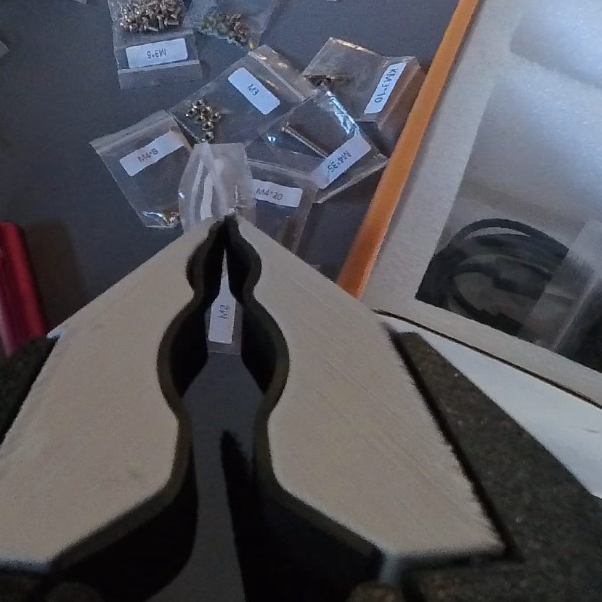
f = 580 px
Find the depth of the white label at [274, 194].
Roughly 26.3 cm.
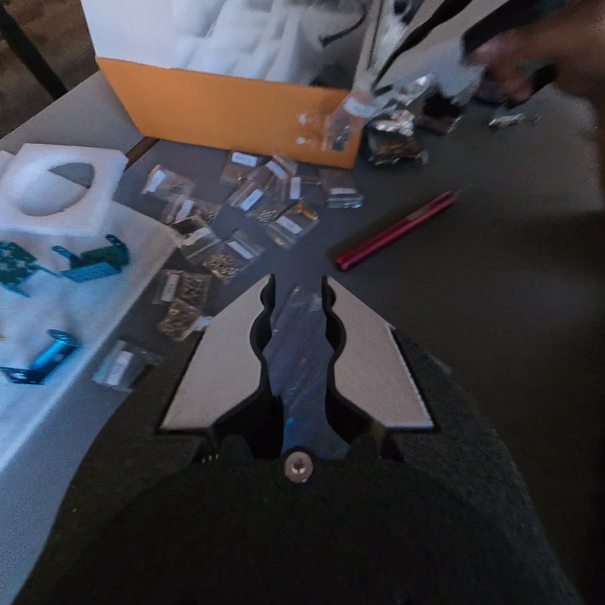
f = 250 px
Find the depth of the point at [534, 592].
Roughly 3.8 cm.
